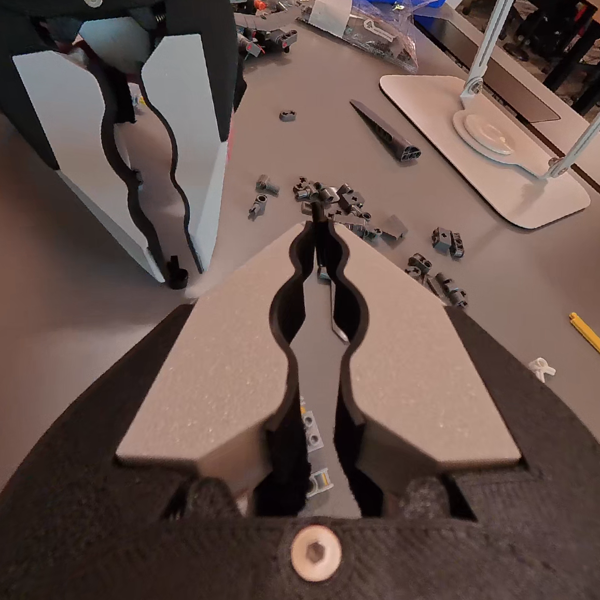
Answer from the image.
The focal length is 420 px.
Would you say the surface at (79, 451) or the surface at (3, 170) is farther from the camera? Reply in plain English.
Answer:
Between the surface at (3, 170) and the surface at (79, 451), the one that lies farther from the camera is the surface at (3, 170).
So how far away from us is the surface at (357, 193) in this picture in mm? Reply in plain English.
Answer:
The estimated depth of the surface at (357, 193) from the camera is 296 mm.
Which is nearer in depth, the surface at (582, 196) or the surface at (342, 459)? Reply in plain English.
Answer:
The nearer to the camera, of the surface at (582, 196) and the surface at (342, 459), is the surface at (342, 459).
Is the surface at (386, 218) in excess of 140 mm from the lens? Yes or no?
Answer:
Yes.
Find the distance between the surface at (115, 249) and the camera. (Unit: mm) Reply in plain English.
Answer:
Measured from the camera, the surface at (115, 249) is 219 mm away.
